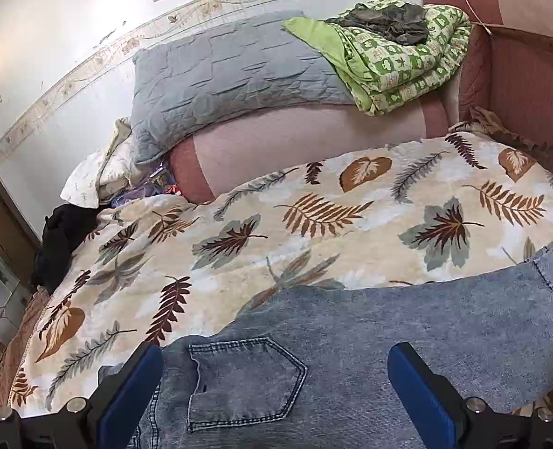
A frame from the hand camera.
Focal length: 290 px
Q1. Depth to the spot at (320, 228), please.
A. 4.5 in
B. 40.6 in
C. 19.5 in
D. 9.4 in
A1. C

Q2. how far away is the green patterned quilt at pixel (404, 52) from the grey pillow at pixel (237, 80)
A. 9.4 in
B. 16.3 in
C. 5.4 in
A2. B

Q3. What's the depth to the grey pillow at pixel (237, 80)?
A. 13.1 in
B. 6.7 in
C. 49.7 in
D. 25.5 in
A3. D

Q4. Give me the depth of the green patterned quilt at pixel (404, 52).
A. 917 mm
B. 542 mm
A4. B

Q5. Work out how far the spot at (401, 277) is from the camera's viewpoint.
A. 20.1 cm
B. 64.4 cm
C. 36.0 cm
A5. C

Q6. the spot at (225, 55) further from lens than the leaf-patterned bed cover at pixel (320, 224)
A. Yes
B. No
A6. A

